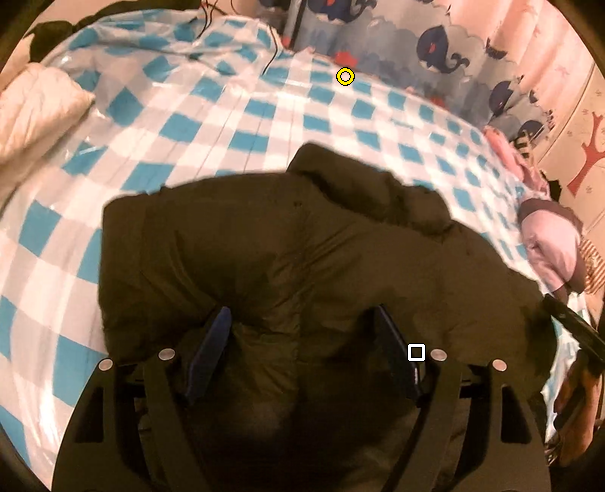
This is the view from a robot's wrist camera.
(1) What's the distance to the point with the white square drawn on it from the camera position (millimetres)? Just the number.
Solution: 75
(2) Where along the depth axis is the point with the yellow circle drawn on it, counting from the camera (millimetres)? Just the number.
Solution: 499
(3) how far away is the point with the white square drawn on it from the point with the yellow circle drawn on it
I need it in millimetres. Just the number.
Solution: 660
